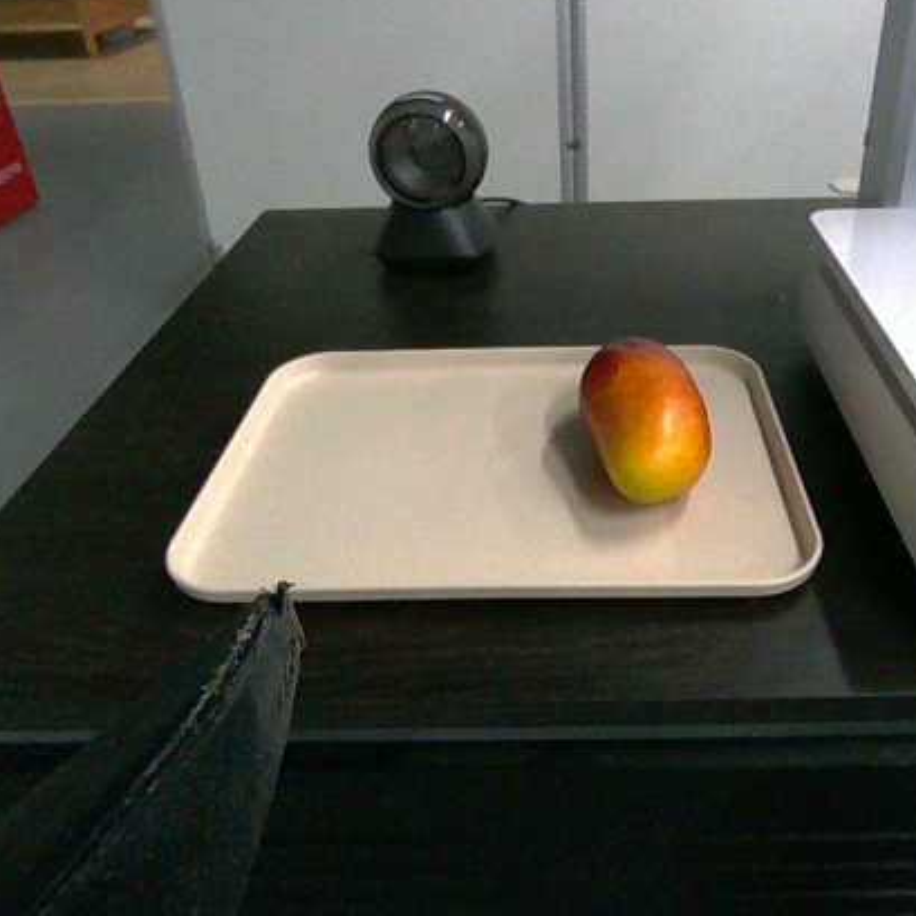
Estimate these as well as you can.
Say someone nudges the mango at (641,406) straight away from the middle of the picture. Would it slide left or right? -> right
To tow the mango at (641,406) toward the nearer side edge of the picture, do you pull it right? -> yes
